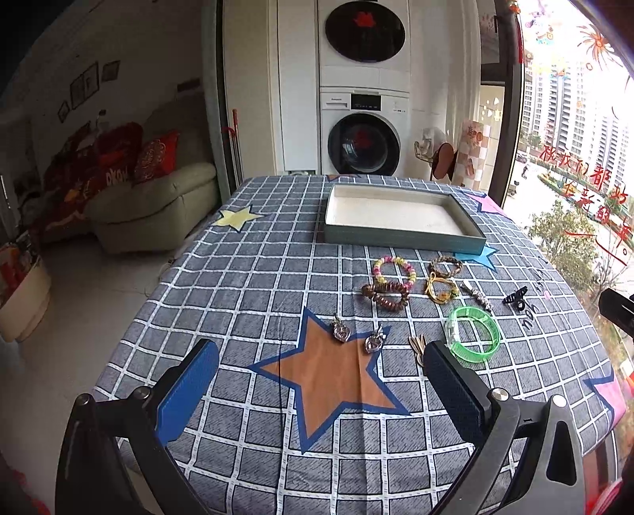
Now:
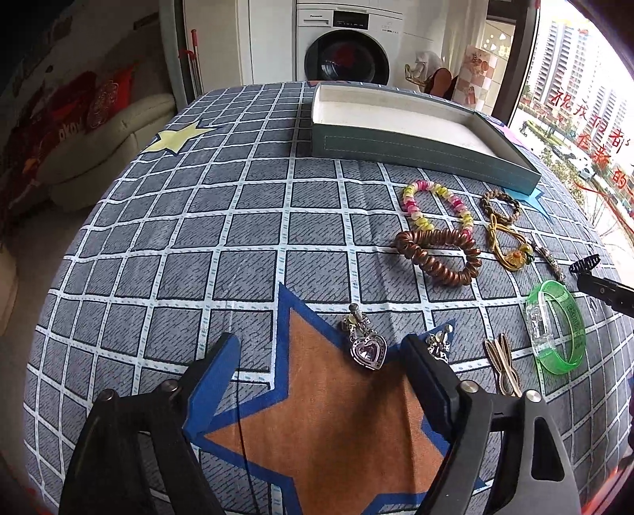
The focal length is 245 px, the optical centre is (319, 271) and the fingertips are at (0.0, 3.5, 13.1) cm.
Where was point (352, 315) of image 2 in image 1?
[336, 321]
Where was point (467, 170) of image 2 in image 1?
[426, 245]
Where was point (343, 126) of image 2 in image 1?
[344, 226]
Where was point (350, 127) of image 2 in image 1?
[348, 226]
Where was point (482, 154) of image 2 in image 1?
[439, 234]
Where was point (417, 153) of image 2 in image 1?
[391, 238]
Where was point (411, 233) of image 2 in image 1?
[372, 286]
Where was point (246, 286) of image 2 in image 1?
[288, 307]
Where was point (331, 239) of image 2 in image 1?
[331, 288]
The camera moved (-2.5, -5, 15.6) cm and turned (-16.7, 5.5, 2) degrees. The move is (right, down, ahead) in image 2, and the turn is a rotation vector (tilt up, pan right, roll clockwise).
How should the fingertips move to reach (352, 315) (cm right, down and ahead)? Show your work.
Match in image 1: (336, 321)
Lens distortion: small
Without the rotation = (336, 321) rotated by (16.7, -5.5, -2) degrees = (313, 249)
Shift in y = 249 - 315 = -66 px
Pixels from centre = 249 - 271 = -22 px
Depth = (focal length * move down - pixels from centre * move ahead) / shift = (245 * (-5) - (-22) * 15.6) / (-66) = (-1225 - (-343.2)) / (-66) = -881.8 / (-66) = 13.4 cm
Right of the camera = (x - centre x) * depth / focal length = (352 - 319) * 13.4 / 245 = 1.8 cm
Down from the camera = (y - centre y) * depth / focal length = (315 - 271) * 13.4 / 245 = 2.4 cm
Offset = (right, down, depth) - fingertips = (1.8, 2.4, 13.4) - (0.0, 3.5, 13.1) = (1.8, -1.1, 0.3) cm
Between the fingers? yes
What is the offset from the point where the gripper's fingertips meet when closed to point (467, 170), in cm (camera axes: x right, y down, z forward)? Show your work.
Match in image 1: (426, 245)
Lens distortion: too large to triangulate
Depth ~ 21.6 cm
Right of the camera ~ 16.1 cm
Down from the camera ~ -10.9 cm
Offset = (right, down, depth) - fingertips = (16.1, -10.9, 21.6) - (0.0, 3.5, 13.1) = (16.1, -14.4, 8.5) cm
Between the fingers? no
